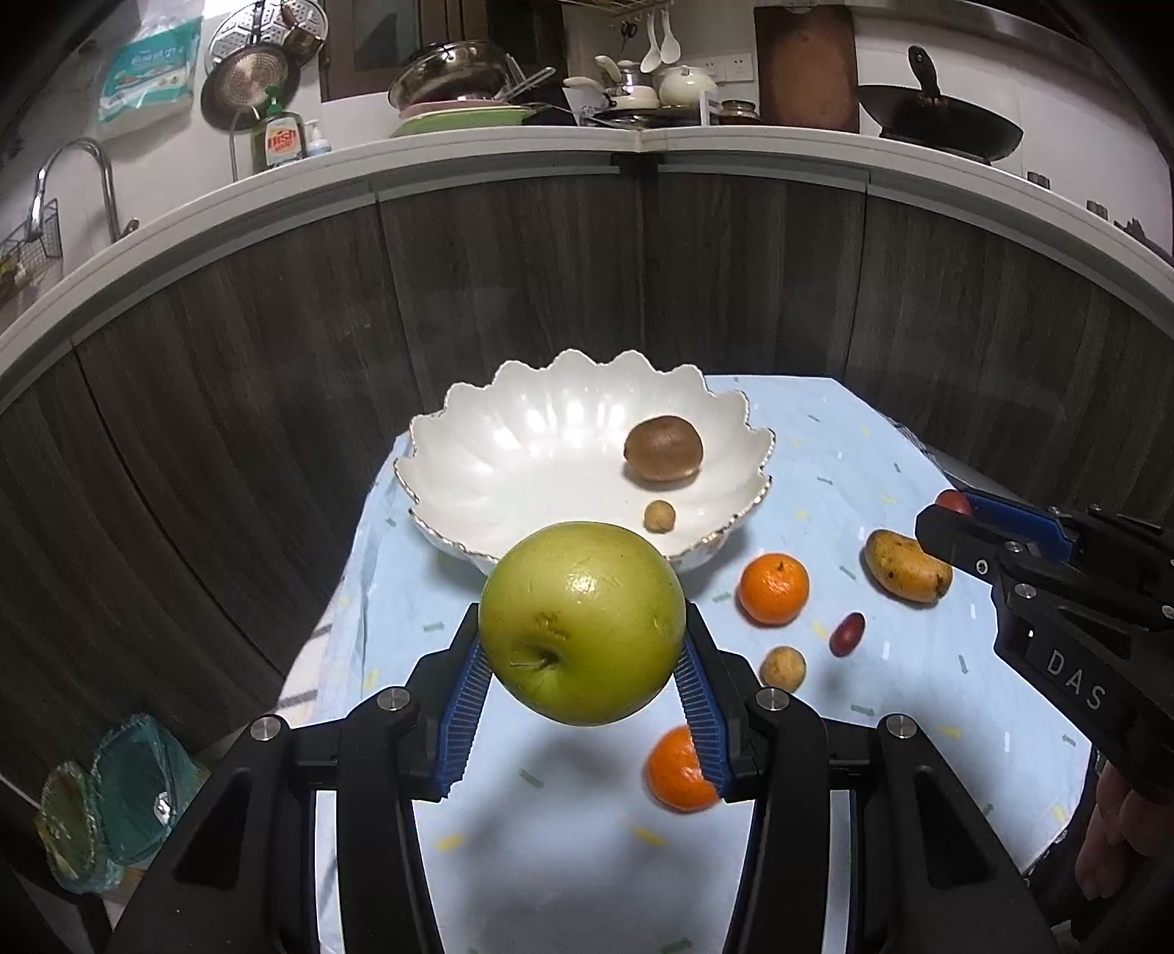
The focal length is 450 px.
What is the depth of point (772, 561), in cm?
26.3
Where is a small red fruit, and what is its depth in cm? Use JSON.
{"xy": [846, 633], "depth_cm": 23.7}
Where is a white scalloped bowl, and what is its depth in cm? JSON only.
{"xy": [470, 470], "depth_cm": 38.0}
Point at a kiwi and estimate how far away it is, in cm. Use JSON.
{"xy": [662, 448], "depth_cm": 34.8}
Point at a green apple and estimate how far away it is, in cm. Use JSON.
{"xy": [582, 622], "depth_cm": 8.3}
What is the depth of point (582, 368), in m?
0.44
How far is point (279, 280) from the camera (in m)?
0.37
